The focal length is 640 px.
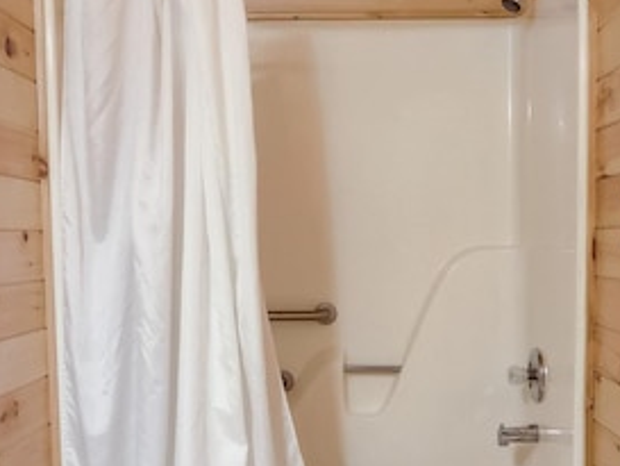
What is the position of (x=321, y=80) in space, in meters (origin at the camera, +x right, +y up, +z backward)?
(0.05, 0.52, -2.26)

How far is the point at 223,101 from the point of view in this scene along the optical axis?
4.87 feet

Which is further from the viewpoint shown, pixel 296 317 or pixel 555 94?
pixel 296 317

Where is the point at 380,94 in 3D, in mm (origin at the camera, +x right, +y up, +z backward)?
(252, 471, -2247)

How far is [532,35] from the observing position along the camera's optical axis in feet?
6.72

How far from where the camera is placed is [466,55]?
2224 mm

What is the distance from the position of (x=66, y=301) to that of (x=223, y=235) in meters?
0.41

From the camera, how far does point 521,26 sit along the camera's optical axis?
85.4 inches

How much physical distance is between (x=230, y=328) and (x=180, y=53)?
64 cm

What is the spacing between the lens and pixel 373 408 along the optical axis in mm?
2143

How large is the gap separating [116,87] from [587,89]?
1.11 m

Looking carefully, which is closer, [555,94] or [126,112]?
[126,112]

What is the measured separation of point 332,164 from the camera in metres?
2.25

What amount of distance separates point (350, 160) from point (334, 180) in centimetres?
9

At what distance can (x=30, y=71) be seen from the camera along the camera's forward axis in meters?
1.60

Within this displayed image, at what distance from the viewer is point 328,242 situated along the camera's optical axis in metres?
2.23

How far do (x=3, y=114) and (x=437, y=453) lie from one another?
5.22ft

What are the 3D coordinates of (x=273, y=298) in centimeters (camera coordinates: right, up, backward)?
(-12, -23, -222)

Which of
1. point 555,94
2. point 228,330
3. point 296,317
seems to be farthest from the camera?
point 296,317

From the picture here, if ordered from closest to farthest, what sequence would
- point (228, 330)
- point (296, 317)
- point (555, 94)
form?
point (228, 330)
point (555, 94)
point (296, 317)

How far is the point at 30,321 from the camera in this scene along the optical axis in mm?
1531

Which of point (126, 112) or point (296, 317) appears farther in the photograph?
point (296, 317)

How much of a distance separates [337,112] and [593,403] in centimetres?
127
